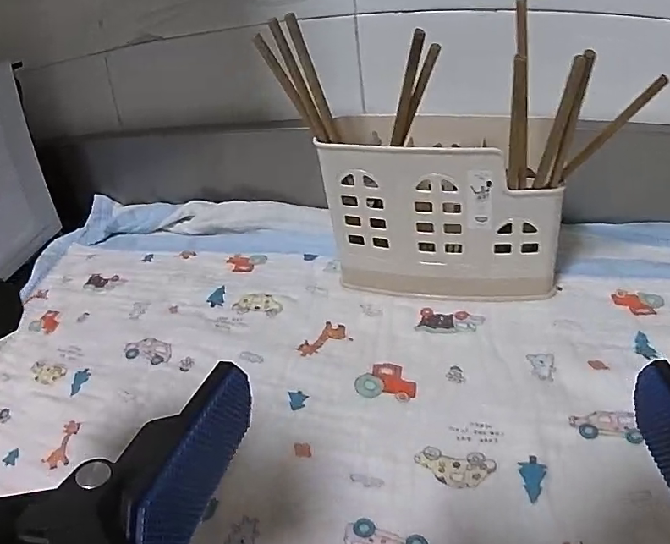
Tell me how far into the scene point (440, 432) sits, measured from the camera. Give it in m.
Approximately 0.335 m.

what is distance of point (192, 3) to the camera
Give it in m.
0.503 m from the camera.

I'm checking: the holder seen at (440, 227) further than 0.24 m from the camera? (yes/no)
yes

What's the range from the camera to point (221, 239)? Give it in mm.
Somewhere near 580 mm.

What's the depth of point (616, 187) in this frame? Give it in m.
I'd say 0.460 m.

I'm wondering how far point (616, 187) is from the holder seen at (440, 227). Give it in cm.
About 20.7 cm.

